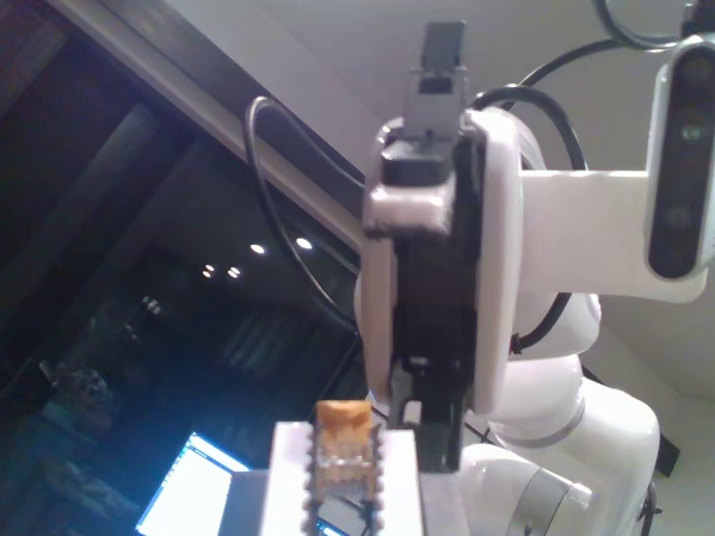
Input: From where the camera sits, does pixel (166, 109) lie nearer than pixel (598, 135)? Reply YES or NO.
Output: NO.
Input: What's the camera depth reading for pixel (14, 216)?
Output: 3.00 meters.
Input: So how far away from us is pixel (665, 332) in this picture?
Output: 3.42 meters.
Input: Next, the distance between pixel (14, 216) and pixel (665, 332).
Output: 2.91 meters.
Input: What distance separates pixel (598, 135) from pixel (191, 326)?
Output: 1.90 meters.
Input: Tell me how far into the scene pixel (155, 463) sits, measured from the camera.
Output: 3.13 meters.
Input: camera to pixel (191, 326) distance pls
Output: 3.30 meters.
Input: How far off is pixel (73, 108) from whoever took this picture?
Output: 3.12 meters.
